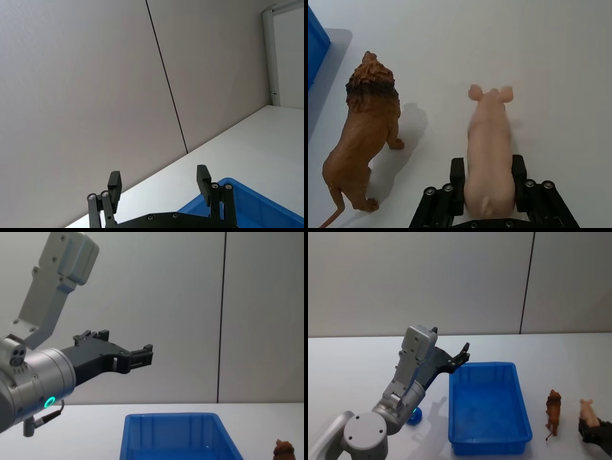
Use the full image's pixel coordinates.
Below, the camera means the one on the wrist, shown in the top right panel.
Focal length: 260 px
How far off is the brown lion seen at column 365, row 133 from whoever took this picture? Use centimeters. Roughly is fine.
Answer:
17 cm.
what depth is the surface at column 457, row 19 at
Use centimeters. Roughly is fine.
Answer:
29 cm.
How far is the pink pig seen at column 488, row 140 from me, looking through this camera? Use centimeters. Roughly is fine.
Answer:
16 cm.
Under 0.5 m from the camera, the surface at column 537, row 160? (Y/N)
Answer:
Y.
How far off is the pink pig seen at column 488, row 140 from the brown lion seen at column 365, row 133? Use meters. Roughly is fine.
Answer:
0.08 m.
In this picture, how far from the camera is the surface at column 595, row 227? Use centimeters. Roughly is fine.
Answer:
17 cm.
